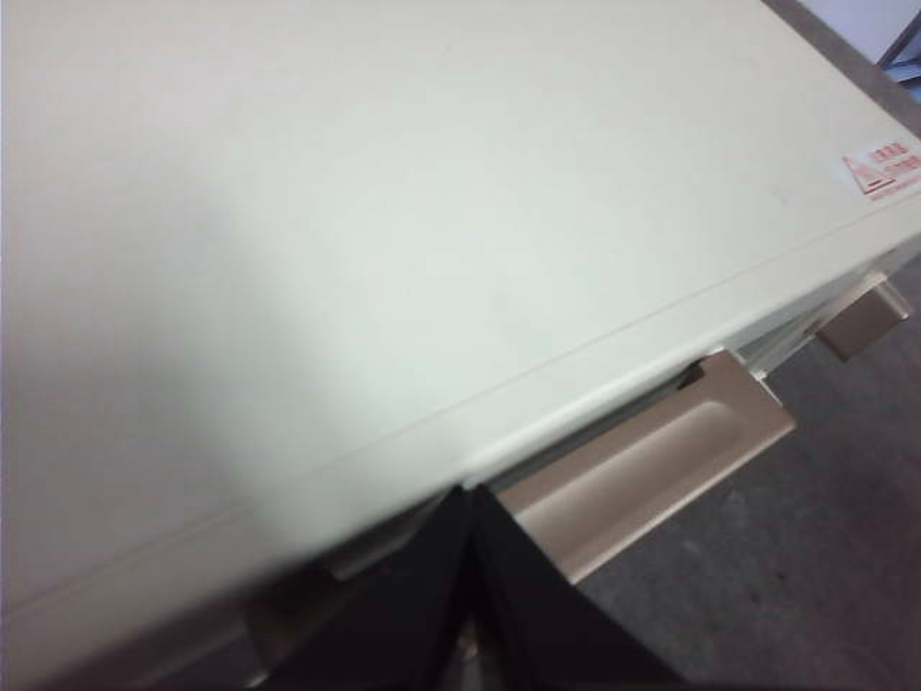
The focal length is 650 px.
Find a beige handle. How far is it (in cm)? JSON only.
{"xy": [646, 468], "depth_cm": 14.7}
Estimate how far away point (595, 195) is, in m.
0.175
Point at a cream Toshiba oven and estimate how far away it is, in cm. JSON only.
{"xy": [432, 216], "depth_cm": 15.5}
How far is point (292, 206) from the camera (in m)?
0.147
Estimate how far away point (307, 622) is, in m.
0.112
